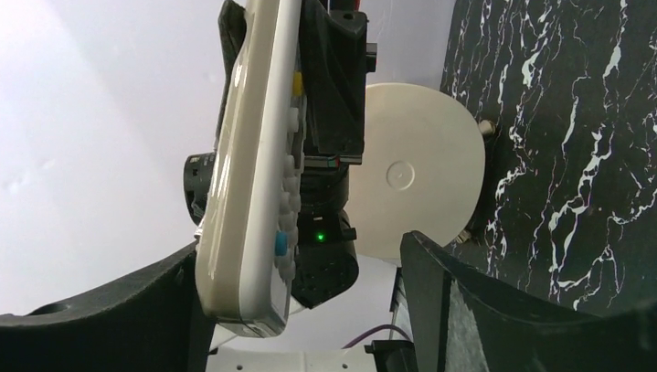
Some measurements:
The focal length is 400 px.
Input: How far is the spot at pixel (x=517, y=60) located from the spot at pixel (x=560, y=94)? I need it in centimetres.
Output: 10.7 cm
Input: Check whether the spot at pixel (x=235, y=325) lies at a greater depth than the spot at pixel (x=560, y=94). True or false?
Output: false
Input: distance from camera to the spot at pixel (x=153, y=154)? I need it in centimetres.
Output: 69.7 cm
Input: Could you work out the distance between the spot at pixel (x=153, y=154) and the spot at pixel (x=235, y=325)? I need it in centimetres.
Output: 67.3 cm
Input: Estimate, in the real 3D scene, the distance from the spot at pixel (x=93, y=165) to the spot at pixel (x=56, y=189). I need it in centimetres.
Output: 7.5 cm
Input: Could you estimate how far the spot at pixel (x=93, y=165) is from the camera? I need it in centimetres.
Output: 68.5 cm
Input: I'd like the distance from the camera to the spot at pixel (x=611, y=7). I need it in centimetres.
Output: 37.1 cm
